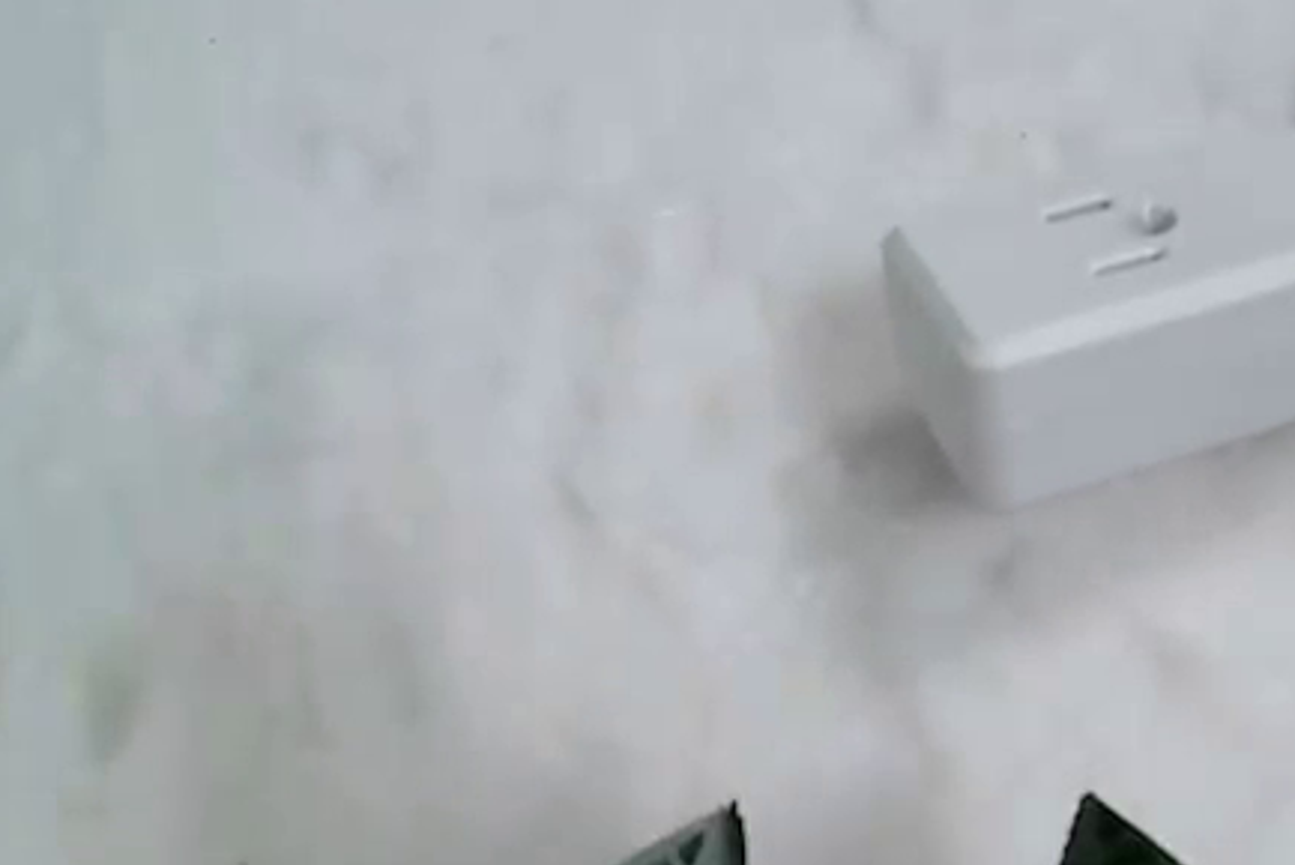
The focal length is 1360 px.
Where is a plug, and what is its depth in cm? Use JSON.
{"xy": [1158, 309], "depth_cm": 11.5}
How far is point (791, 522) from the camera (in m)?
0.14
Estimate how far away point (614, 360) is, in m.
0.15
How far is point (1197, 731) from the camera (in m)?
0.13
